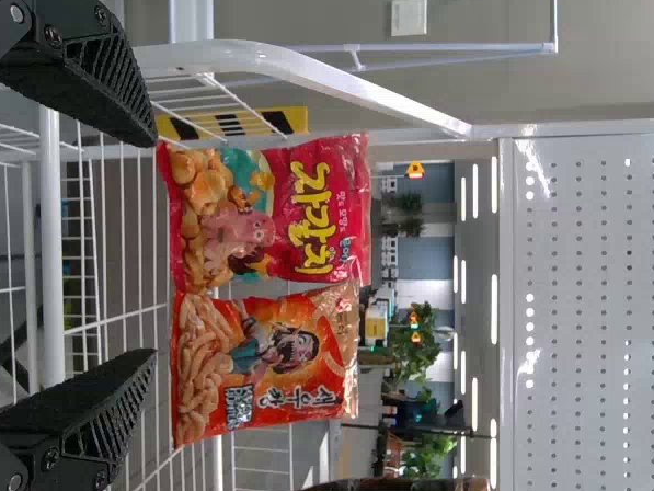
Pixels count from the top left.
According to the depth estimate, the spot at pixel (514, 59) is 1.40 metres from the camera.
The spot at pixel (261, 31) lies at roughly 1.58 metres from the camera.
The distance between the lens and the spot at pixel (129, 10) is 1.64 metres.
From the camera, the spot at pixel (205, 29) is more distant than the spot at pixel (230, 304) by 0.95 metres.
